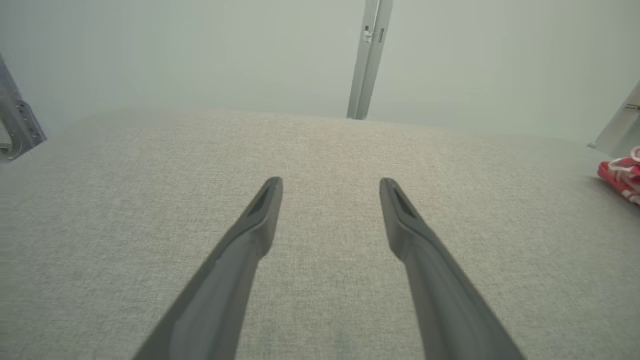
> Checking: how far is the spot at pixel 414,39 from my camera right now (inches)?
The camera is 26.6 inches from the spot at pixel 414,39.
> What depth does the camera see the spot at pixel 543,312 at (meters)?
0.182 meters.
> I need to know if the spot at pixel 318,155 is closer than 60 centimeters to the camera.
Yes
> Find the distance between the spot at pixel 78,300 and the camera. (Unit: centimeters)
That's 15.3 centimeters.
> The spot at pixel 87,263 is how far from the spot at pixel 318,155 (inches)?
roughly 9.6 inches
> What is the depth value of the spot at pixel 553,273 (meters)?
About 0.210 meters from the camera.
